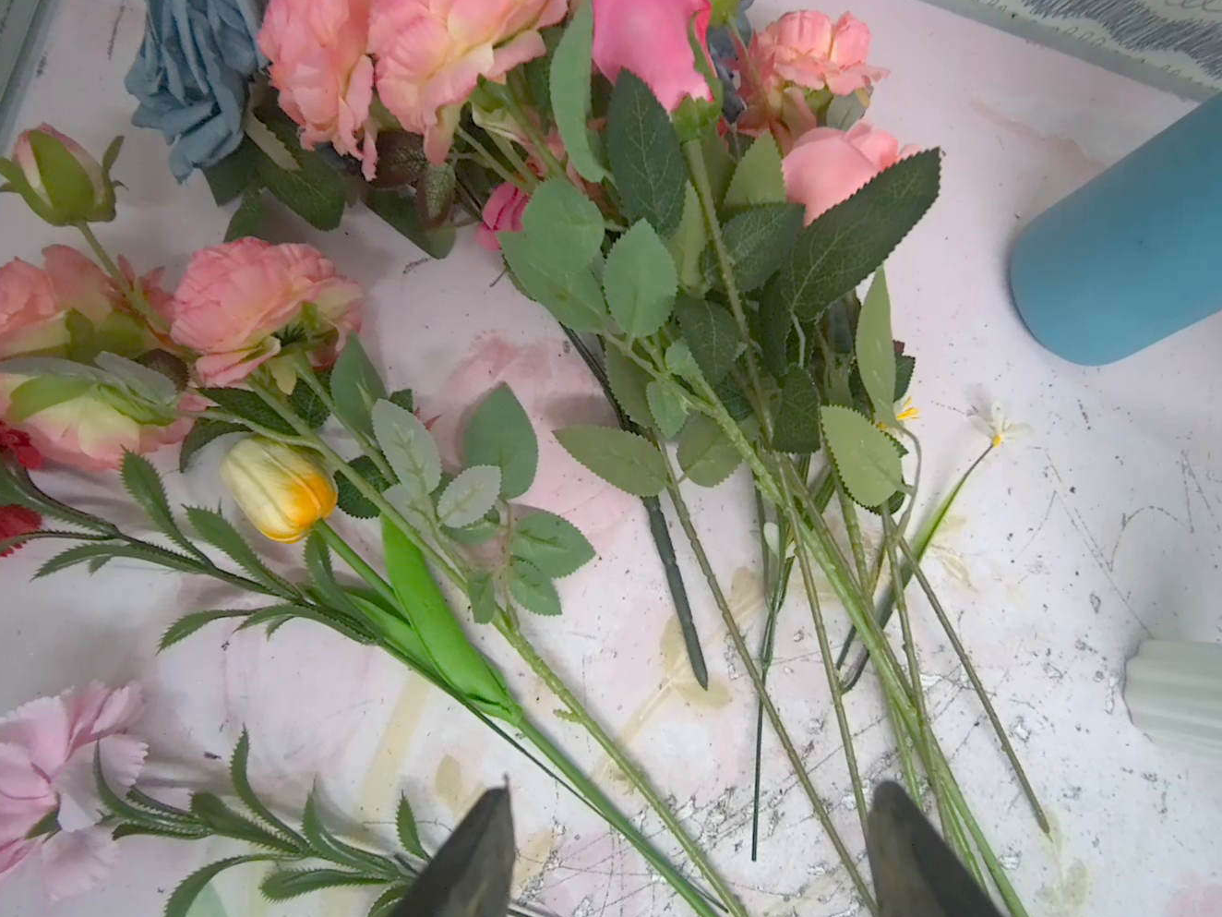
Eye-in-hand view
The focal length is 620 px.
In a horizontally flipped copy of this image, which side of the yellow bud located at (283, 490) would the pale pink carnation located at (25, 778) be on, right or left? right
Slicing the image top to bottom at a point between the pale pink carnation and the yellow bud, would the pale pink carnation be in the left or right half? left
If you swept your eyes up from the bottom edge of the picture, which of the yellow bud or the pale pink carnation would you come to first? the pale pink carnation
